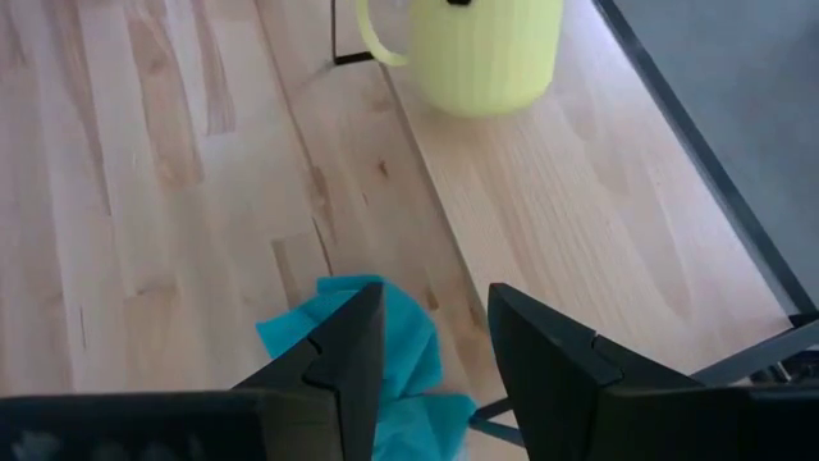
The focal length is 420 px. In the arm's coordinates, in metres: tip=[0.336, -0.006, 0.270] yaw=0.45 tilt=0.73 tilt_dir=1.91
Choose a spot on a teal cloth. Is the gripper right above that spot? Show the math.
Teal cloth: at (422, 420)
Where the gripper would land: (387, 361)
Offset right in the picture ≈ 0.027 m
Offset up in the picture ≈ -0.047 m
Picture right, in the arm's axes = (cos(yaw), sin(yaw)) = (cos(0.45), sin(0.45)) = (0.900, 0.435)
Picture up, in the arm's axes = (-sin(yaw), cos(yaw)) = (-0.435, 0.900)
Move = offset right × picture right + offset up × picture up = 0.027 × (0.900, 0.435) + (-0.047) × (-0.435, 0.900) = (0.045, -0.031) m
Goal = tip + move = (0.336, -0.006) + (0.045, -0.031) = (0.381, -0.037) m
Distance to move = √(0.045² + (-0.031)²) = 0.055 m
Lined up (within 0.02 m)? 0.055 ≥ 0.02, so no
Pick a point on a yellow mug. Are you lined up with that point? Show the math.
Yellow mug: at (481, 40)
Where the gripper would land: (387, 361)
Offset right in the picture ≈ 0.032 m
Offset up in the picture ≈ 0.140 m
Picture right, in the arm's axes = (cos(yaw), sin(yaw)) = (cos(0.45), sin(0.45)) = (0.900, 0.435)
Picture up, in the arm's axes = (-sin(yaw), cos(yaw)) = (-0.435, 0.900)
Move = offset right × picture right + offset up × picture up = 0.032 × (0.900, 0.435) + 0.140 × (-0.435, 0.900) = (-0.032, 0.140) m
Goal = tip + move = (0.336, -0.006) + (-0.032, 0.140) = (0.304, 0.134) m
Distance to move = √((-0.032)² + 0.140²) = 0.144 m
Lined up (within 0.02 m)? 0.144 ≥ 0.02, so no
